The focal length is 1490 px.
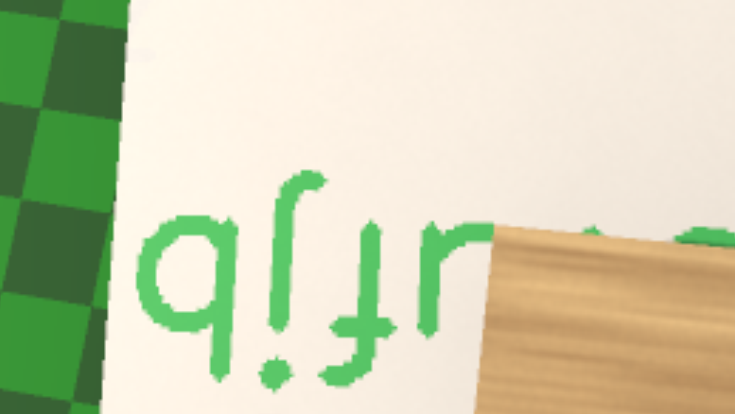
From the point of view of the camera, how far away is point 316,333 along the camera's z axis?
13.6 cm

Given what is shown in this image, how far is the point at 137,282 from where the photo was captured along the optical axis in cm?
13.9

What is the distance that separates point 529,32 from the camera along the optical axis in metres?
0.14

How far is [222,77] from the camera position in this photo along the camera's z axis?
0.14m

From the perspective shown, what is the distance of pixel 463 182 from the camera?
13.6 cm

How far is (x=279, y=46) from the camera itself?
14.0 centimetres
